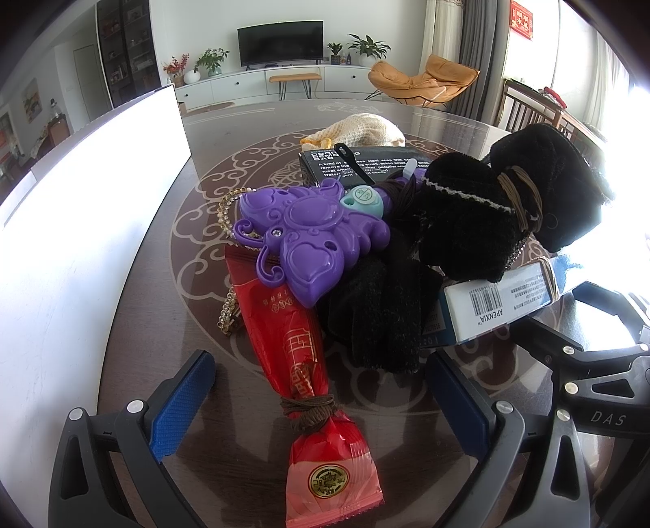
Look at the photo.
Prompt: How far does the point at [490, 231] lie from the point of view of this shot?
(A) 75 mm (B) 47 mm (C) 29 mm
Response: (A)

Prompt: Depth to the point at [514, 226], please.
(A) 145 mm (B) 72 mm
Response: (B)

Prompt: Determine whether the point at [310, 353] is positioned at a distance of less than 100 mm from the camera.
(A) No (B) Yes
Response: (B)

